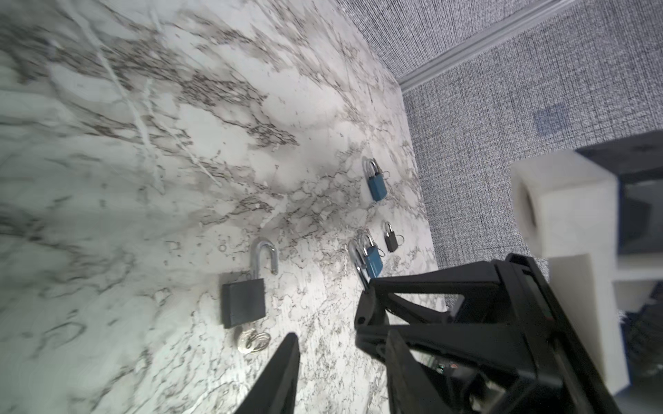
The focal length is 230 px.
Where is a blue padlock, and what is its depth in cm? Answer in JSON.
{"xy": [376, 181], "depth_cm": 40.7}
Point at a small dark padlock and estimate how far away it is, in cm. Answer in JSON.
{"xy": [390, 236], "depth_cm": 43.1}
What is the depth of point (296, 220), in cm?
24.6
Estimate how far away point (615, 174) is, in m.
0.070
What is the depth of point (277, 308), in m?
0.205
